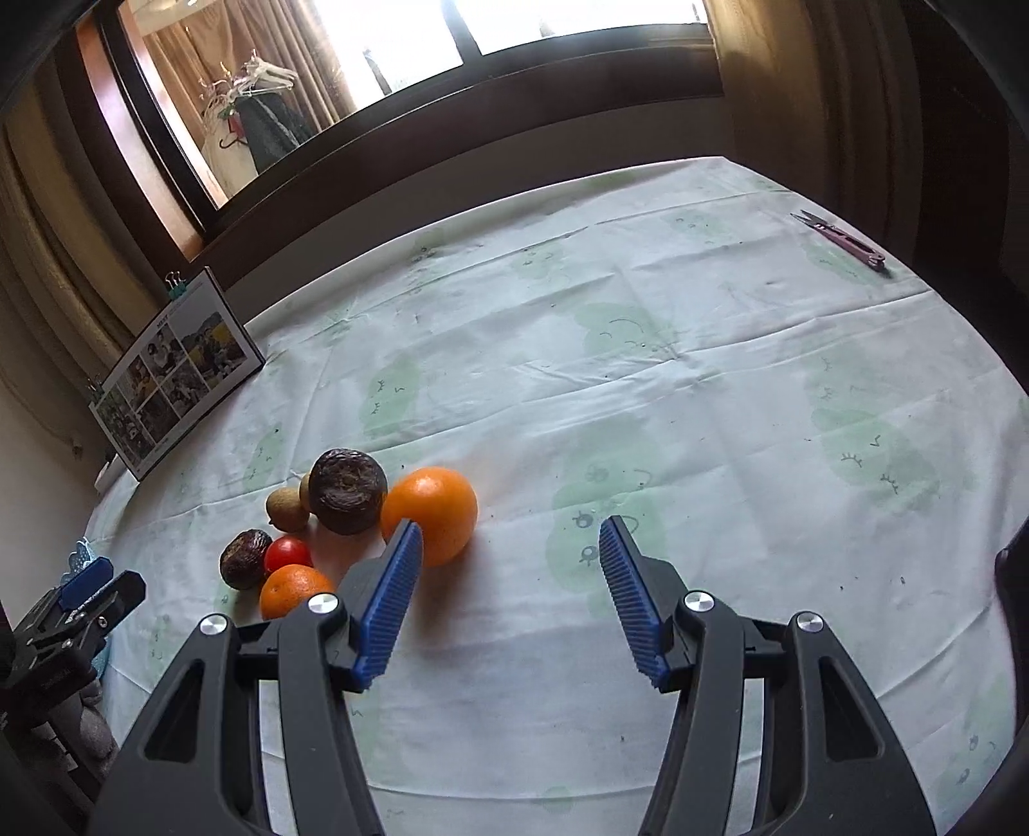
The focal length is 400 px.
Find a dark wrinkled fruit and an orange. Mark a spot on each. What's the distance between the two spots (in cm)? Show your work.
Dark wrinkled fruit: pixel (348, 486), depth ≈ 17.7 cm
Orange: pixel (437, 498), depth ≈ 14.3 cm
Difference across the image ≈ 5.1 cm
Depth difference = 17.7 − 14.3 = 3.4 cm
Total distance = √(difference across the image² + depth difference²) = √(5.1² + 3.4²) = 6.1 cm
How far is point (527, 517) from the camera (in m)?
0.161
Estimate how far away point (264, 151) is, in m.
1.129
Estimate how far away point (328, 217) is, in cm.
62.7
